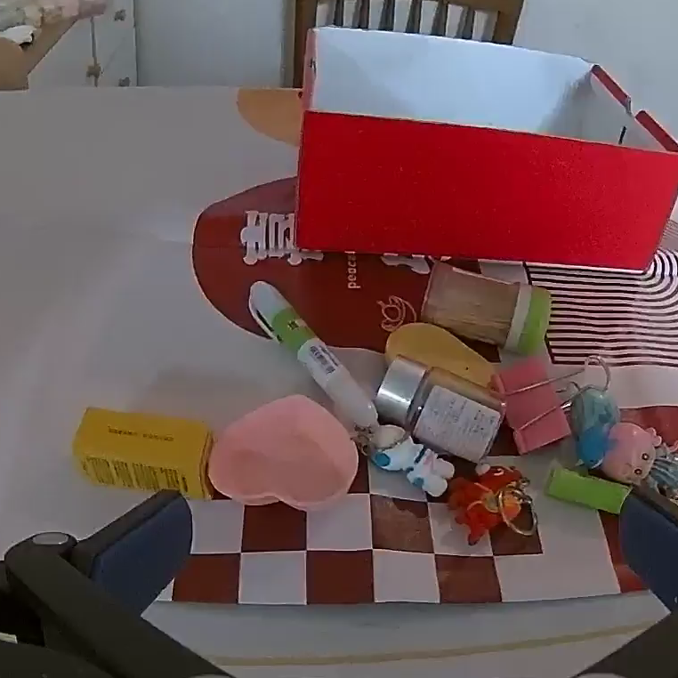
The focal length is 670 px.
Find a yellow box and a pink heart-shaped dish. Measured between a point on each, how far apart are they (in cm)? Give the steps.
Yellow box: at (119, 448), depth ≈ 30.7 cm
Pink heart-shaped dish: at (287, 452), depth ≈ 32.3 cm
Gap across the image ≈ 8.4 cm
Depth gap = 32.3 − 30.7 = 1.6 cm
Straight-line distance = √(gap across the image² + depth gap²) = √(8.4² + 1.6²) = 8.6 cm
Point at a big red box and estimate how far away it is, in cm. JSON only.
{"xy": [446, 147], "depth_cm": 41.5}
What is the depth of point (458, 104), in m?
0.607
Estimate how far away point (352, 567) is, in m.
0.306
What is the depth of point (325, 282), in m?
0.457
